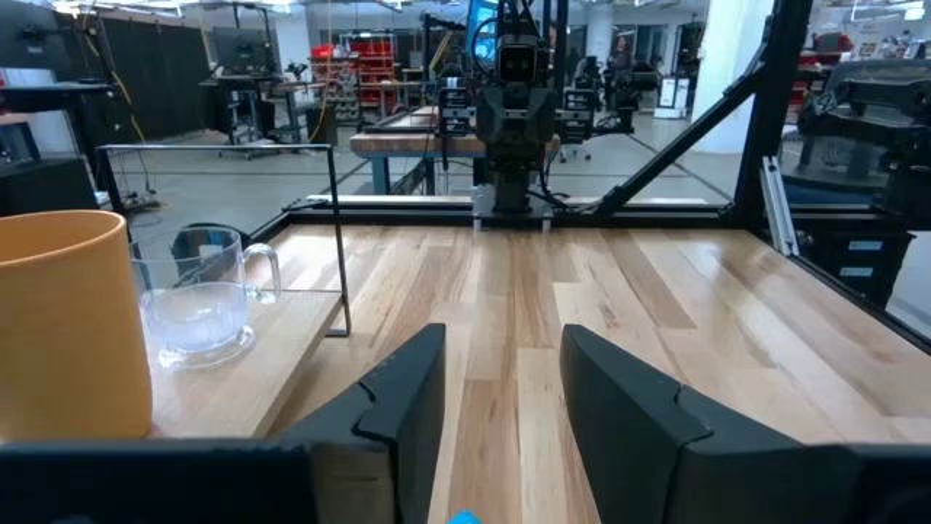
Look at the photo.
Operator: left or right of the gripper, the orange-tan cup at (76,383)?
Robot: For the orange-tan cup at (76,383), it's left.
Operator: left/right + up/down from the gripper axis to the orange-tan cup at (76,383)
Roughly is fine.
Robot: Shift 20 cm left and 7 cm down.
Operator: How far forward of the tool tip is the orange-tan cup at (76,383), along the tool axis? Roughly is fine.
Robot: Close to 9 cm.
